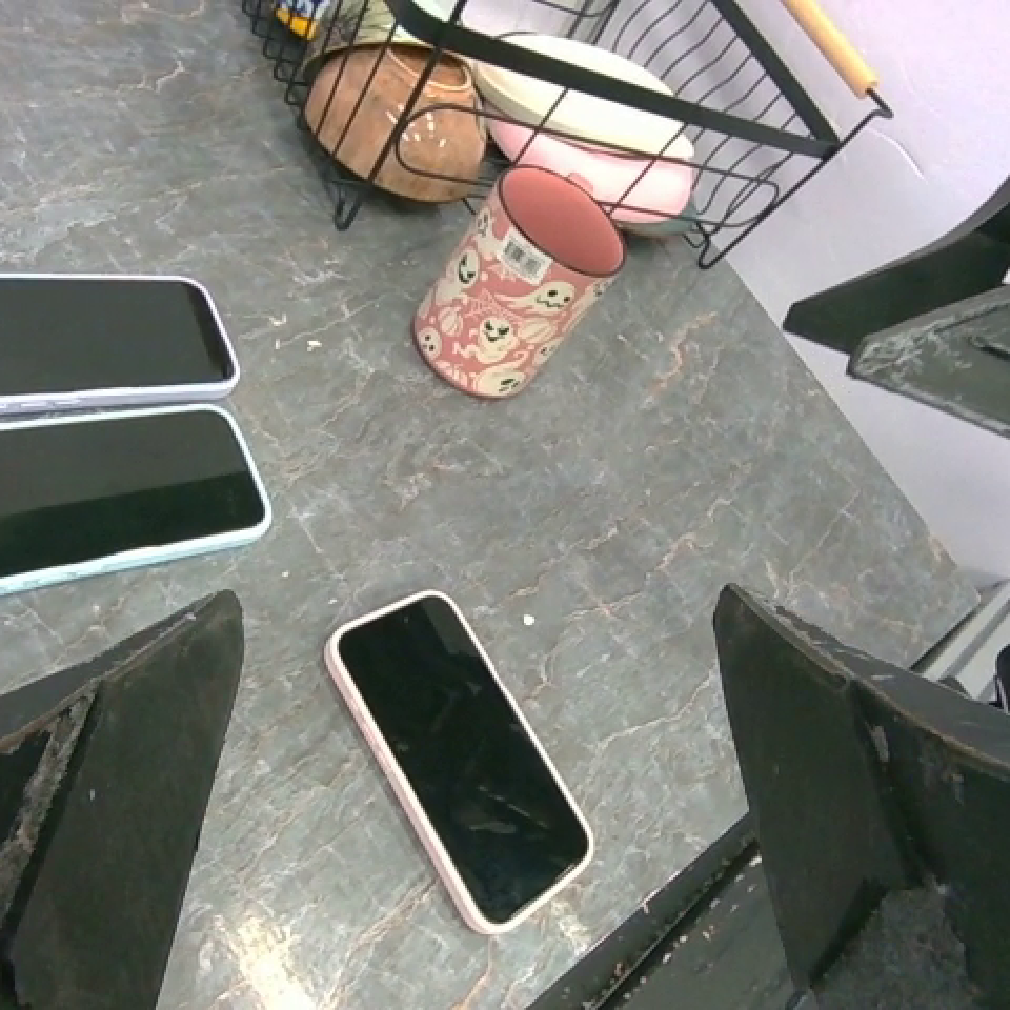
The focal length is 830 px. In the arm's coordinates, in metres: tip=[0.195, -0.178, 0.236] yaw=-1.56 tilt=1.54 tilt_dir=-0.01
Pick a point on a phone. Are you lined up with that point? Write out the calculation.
Phone: at (497, 819)
Where the gripper would land if lowered straight down: (200, 884)
Gap right in the image ≈ 0.122 m
Gap up in the image ≈ 0.038 m
Image right, in the arm's axes = (cos(yaw), sin(yaw)) = (cos(-1.56), sin(-1.56)) = (0.011, -1.000)
Image up, in the arm's axes = (-sin(yaw), cos(yaw)) = (1.000, 0.011)
Move = gap right × image right + gap up × image up = 0.122 × (0.011, -1.000) + 0.038 × (1.000, 0.011) = (0.039, -0.122) m
Goal = tip + move = (0.195, -0.178) + (0.039, -0.122) = (0.234, -0.300) m
Distance to move = √(0.039² + (-0.122)²) = 0.128 m
Lined up (within 0.02 m)? 0.128 ≥ 0.02, so no
